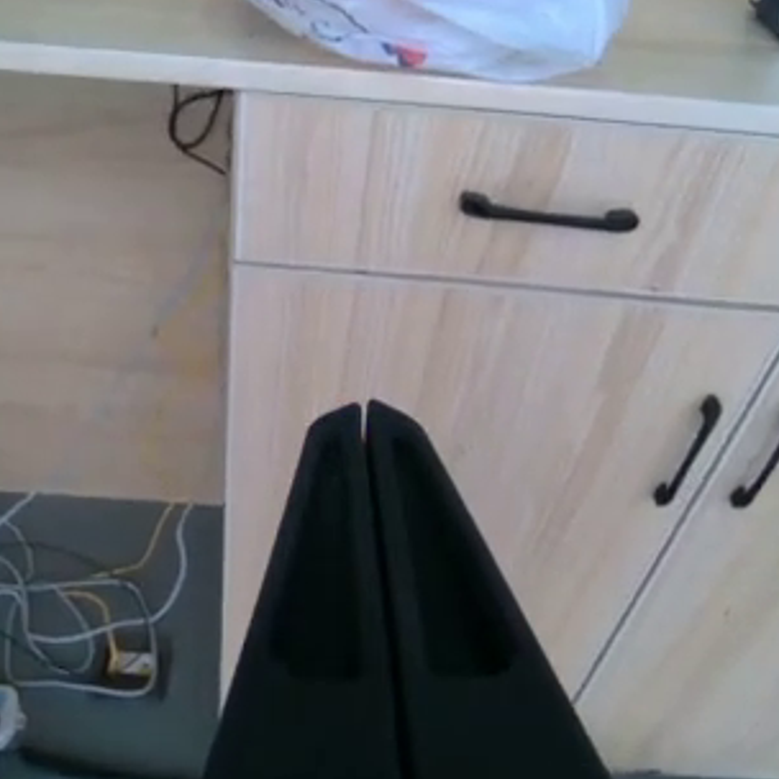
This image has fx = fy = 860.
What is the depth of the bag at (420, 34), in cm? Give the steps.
True span ≈ 18.8 cm
Edge pixels: (295, 34), (611, 34)
Span in pixels = 611 - 295 = 316 px
Distance = focal length · true span / span in pixels = 860 · 18.8 / 316 = 51.2 cm
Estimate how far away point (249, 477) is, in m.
0.814
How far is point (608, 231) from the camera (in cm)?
62.1
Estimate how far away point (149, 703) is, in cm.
127.9
